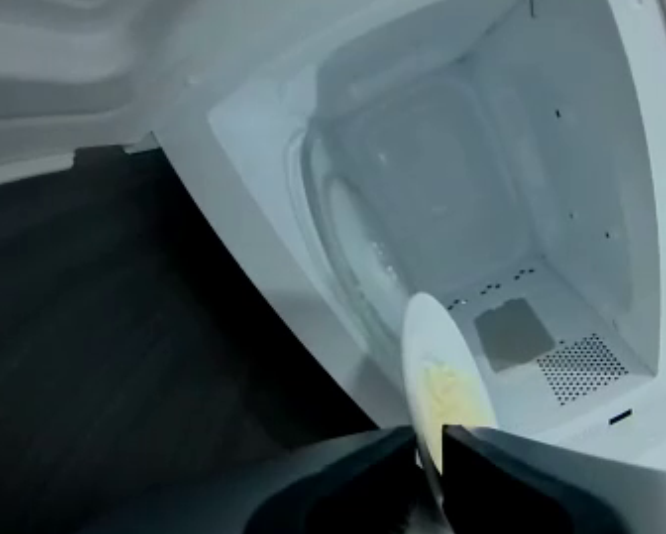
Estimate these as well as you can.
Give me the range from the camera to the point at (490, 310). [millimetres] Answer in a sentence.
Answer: The distance from the camera to the point at (490, 310) is 338 mm.
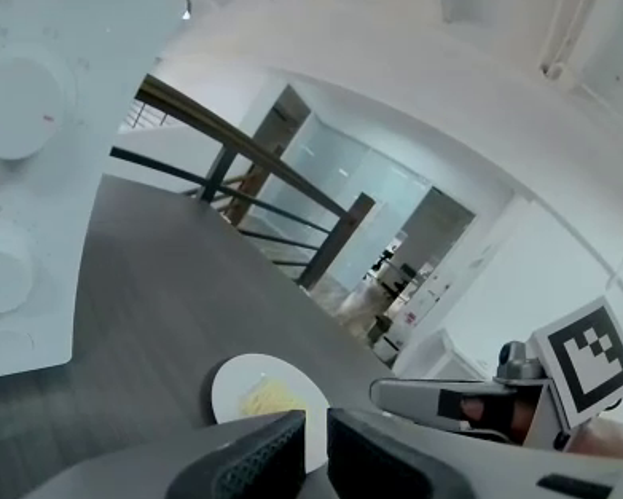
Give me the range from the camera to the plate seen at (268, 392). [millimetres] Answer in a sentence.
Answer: The distance from the camera to the plate seen at (268, 392) is 252 mm.
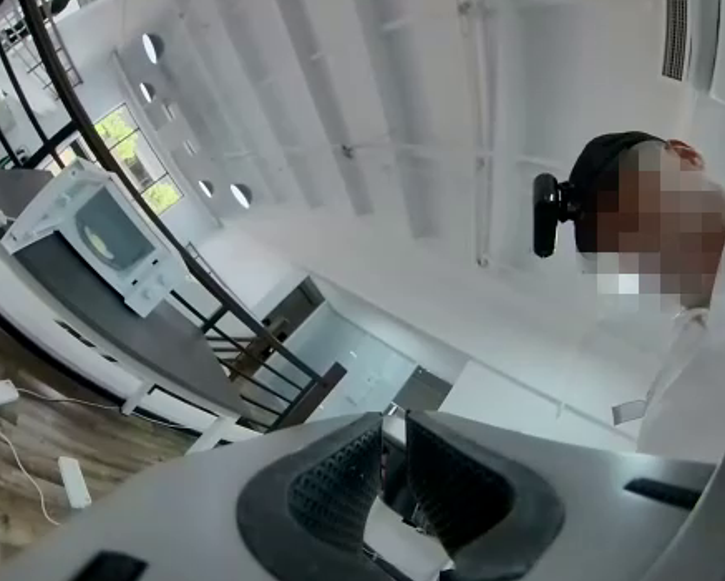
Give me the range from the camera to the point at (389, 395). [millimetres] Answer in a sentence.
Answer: The distance from the camera to the point at (389, 395) is 4574 mm.
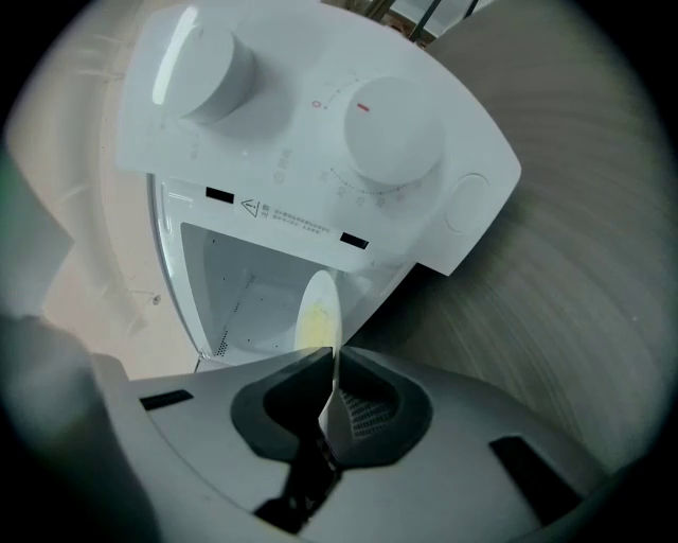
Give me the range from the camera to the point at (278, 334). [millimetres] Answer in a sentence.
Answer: The distance from the camera to the point at (278, 334) is 365 mm.
